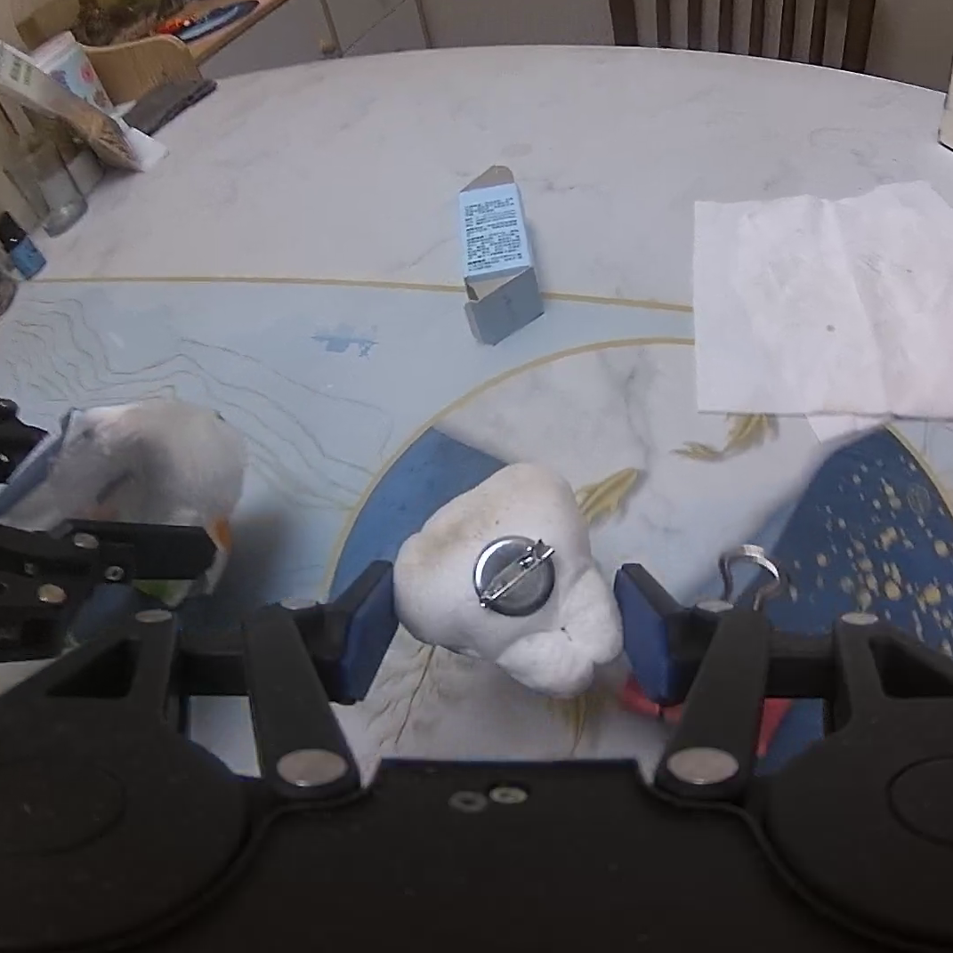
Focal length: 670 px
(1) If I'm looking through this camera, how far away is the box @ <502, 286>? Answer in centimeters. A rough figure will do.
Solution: 29 centimeters.
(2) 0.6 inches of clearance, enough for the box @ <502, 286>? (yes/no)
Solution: No.
